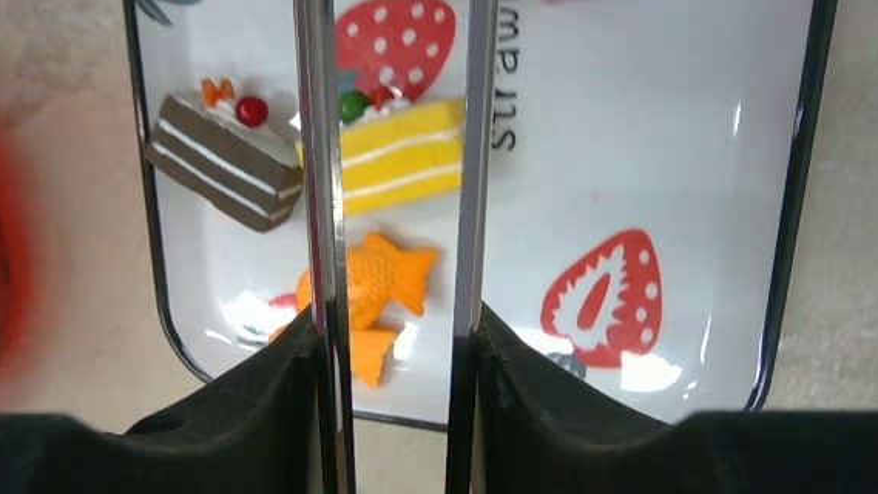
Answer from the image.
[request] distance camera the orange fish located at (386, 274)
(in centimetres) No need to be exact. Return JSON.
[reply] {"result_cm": 25}
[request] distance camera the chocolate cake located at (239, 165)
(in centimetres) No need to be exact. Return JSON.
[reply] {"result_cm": 25}
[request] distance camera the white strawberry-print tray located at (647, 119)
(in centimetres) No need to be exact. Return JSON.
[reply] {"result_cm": 22}
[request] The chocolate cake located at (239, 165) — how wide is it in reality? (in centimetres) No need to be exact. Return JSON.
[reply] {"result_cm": 3}
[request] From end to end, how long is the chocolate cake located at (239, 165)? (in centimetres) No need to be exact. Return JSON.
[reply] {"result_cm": 7}
